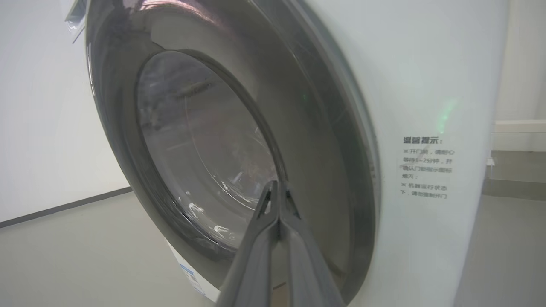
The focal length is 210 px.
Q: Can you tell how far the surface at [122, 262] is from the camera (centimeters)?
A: 91.7
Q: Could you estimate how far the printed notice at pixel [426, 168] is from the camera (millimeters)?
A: 152
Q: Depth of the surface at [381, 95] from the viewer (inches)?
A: 5.8
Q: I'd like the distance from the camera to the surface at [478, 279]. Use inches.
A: 19.7
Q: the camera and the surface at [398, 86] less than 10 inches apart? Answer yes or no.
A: yes
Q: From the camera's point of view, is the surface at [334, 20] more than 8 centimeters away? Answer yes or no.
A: yes
